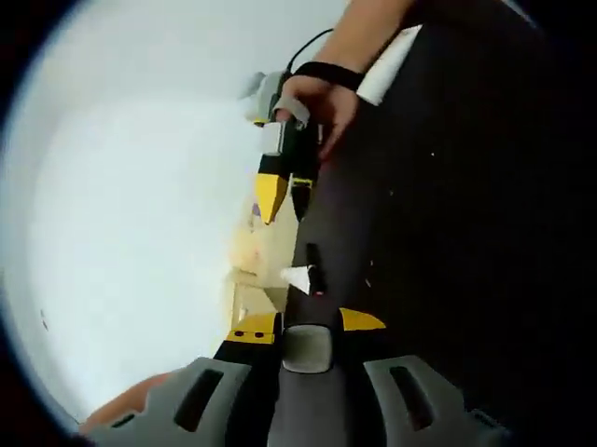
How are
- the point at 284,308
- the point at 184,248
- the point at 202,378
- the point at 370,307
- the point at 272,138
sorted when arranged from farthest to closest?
the point at 184,248
the point at 284,308
the point at 272,138
the point at 370,307
the point at 202,378

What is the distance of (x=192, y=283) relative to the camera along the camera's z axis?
55.8 centimetres

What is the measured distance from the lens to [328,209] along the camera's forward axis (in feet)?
0.929

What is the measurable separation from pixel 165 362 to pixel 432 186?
3.029ft

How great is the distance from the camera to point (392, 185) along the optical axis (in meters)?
0.150

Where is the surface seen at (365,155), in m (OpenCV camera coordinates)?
(0.070, -0.076, 0.201)

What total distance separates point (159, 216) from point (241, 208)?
29.1 centimetres

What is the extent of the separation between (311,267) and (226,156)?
0.520 meters

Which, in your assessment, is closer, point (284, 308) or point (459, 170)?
point (459, 170)

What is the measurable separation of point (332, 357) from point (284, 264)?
36.4 cm

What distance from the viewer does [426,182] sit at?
4.37 inches

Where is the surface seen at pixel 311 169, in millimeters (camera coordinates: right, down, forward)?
(12, -68, 239)

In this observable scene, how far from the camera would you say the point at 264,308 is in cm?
28.0

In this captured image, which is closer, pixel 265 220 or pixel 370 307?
pixel 370 307

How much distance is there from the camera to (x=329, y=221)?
27.3 cm

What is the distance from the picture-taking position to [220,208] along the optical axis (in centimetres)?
60.1

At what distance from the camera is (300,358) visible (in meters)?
0.081
